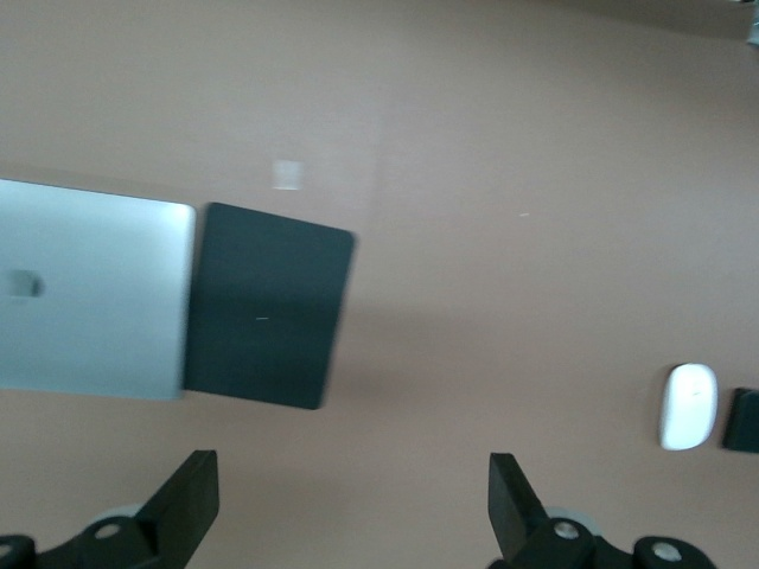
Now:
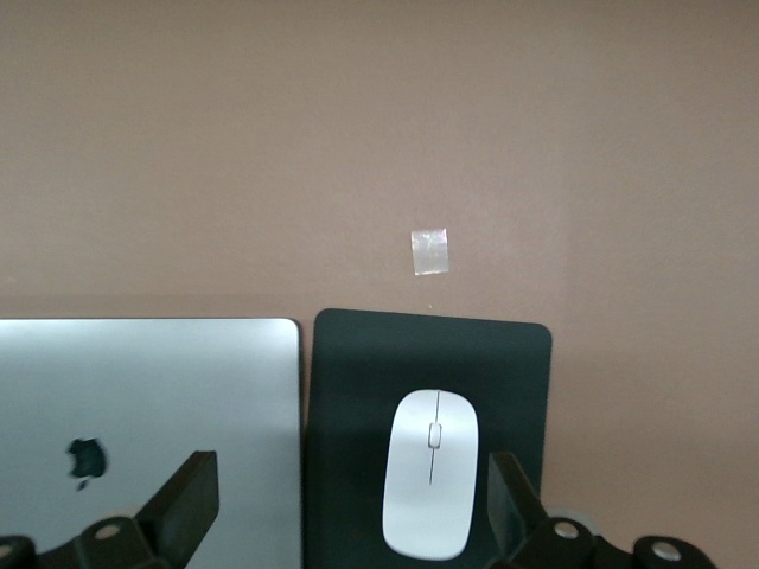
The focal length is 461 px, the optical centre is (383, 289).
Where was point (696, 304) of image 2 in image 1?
[442, 232]
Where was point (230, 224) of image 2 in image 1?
[147, 132]
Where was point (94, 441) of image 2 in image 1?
[32, 272]
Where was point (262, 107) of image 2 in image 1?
[178, 49]
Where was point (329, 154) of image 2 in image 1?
[224, 95]
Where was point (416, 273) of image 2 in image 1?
[275, 187]
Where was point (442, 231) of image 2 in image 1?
[296, 163]
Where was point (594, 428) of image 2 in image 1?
[374, 298]
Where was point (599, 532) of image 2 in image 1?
[368, 359]
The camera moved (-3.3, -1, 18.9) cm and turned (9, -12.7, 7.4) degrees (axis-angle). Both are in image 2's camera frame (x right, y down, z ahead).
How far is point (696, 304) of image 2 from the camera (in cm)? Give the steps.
Match in image 1: (442, 232)
Lens distortion: small
With the camera's turn undone = (442, 232) rotated by (-9, 12.7, -7.4) degrees = (546, 289)
Parallax in x = 546 - 696 = -150 px
Pixels from centre = 546 - 383 = 163 px
Depth = (focal length · move right - pixels from centre · move ahead) / parallax = (461 · (-3.3) - 163 · 18.9) / (-150) = (-1521.3 - 3080.7) / (-150) = -4602 / (-150) = 30.7 cm
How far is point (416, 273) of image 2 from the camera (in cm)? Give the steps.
Match in image 1: (275, 187)
Lens distortion: small
With the camera's turn undone = (275, 187) rotated by (-9, 12.7, -7.4) degrees = (373, 270)
Parallax in x = 373 - 416 = -43 px
Pixels from centre = 373 - 383 = -10 px
Depth = (focal length · move right - pixels from centre · move ahead) / parallax = (461 · (-3.3) - (-10) · 18.9) / (-43) = (-1521.3 - (-189)) / (-43) = -1332.3 / (-43) = 31.0 cm
